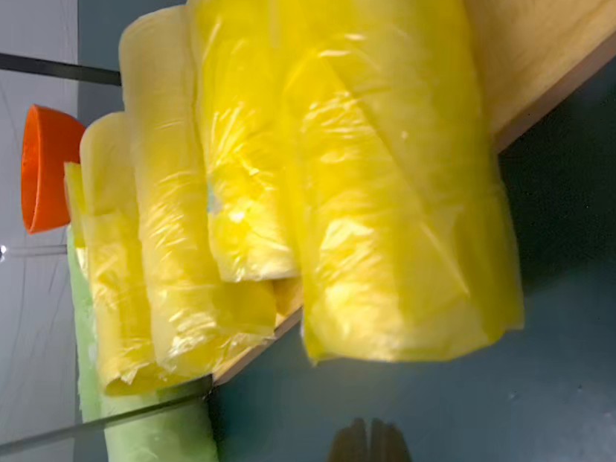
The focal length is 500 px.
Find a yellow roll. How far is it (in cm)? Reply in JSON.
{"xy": [406, 248], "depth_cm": 10.4}
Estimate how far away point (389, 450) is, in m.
0.090
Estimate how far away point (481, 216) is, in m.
0.109
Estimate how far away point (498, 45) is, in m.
0.138
